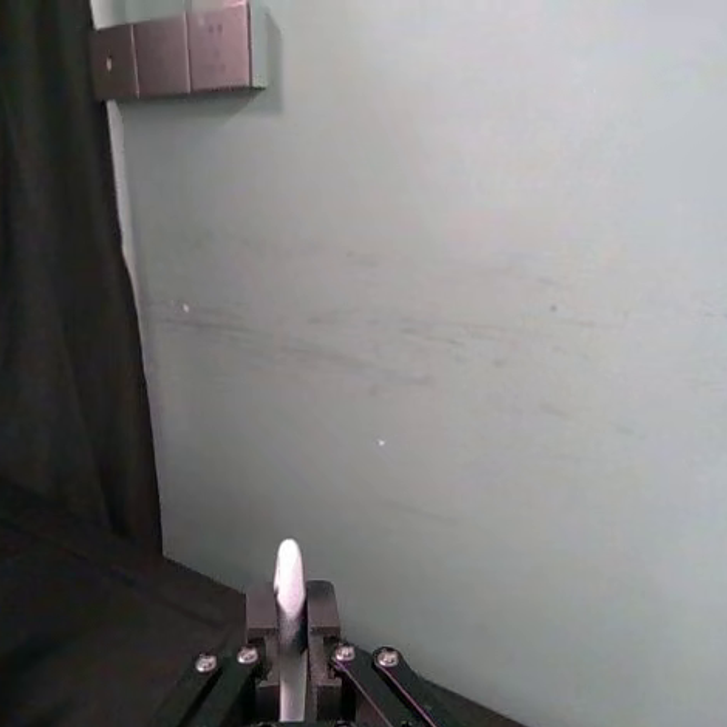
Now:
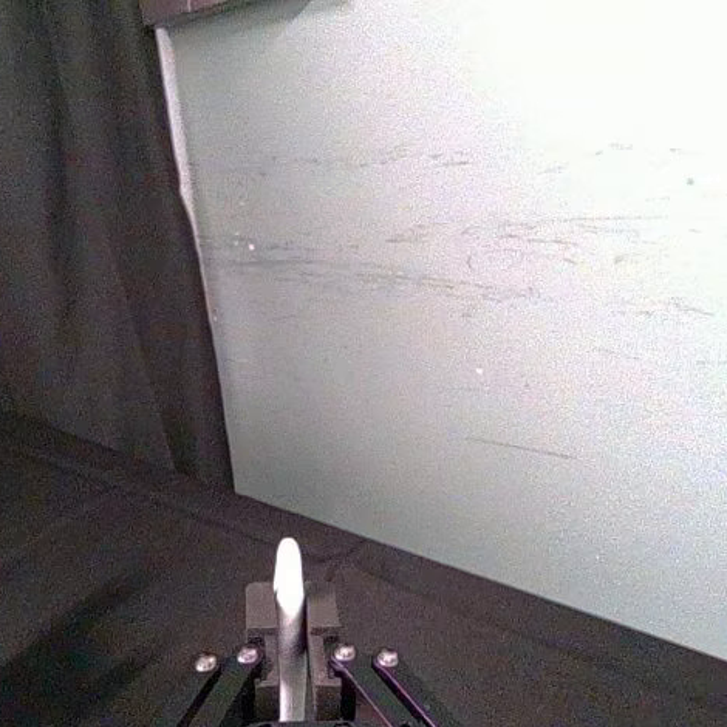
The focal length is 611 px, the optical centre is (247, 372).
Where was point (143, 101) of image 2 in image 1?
[91, 167]
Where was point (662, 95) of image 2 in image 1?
[534, 233]
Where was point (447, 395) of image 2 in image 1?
[354, 460]
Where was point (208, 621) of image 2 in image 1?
[112, 682]
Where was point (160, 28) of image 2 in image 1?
[111, 102]
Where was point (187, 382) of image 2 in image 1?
[120, 427]
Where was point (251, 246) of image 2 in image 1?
[186, 308]
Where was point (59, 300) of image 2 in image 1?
[0, 346]
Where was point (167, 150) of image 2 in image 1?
[112, 213]
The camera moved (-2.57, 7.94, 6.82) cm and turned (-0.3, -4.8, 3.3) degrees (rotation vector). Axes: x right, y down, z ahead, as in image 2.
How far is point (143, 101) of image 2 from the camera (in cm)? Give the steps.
Same point in image 1: (91, 167)
Lens distortion: small
With the camera's turn undone = (91, 167) rotated by (0.3, 4.8, -3.3) degrees = (133, 175)
Shift in y = 175 − 101 = 74 px
Pixels from centre = 175 − 372 = -197 px
Depth = (focal length × move down − pixels from centre × move ahead) / shift = (611 × 7.94 − (-197) × 6.82) / 74 = (4851.34 − (-1343.54)) / 74 = 6194.88 / 74 = 83.7 cm
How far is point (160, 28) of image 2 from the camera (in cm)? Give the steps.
Same point in image 1: (111, 102)
Lens distortion: small
With the camera's turn undone = (111, 102) rotated by (0.3, 4.8, -3.3) degrees = (148, 109)
Shift in y = 109 − 28 = 81 px
Pixels from centre = 109 − 372 = -263 px
Depth = (focal length × move down − pixels from centre × move ahead) / shift = (611 × 7.94 − (-263) × 6.82) / 81 = (4851.34 − (-1793.66)) / 81 = 6645 / 81 = 82.0 cm
